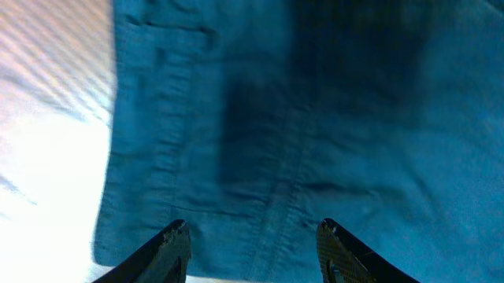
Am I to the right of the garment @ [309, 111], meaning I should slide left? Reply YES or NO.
NO
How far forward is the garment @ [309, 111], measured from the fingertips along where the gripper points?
4 in
